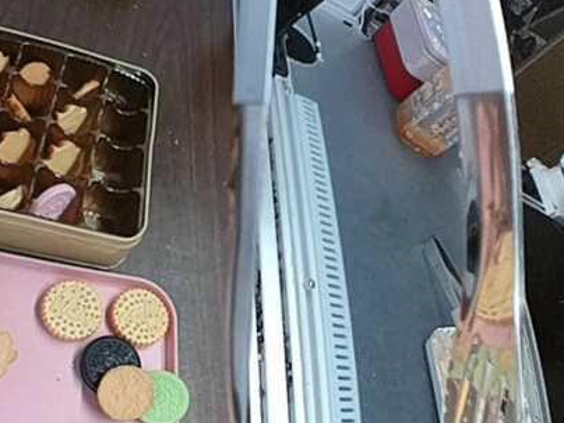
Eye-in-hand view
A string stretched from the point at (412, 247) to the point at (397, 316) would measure 4.6 in.
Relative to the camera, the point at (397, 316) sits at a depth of 21.2 in.
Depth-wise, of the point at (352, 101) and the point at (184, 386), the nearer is the point at (184, 386).
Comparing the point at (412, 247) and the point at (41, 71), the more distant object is the point at (412, 247).
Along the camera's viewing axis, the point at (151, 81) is 16.4 in out.
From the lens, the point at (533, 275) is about 32.3 in away.
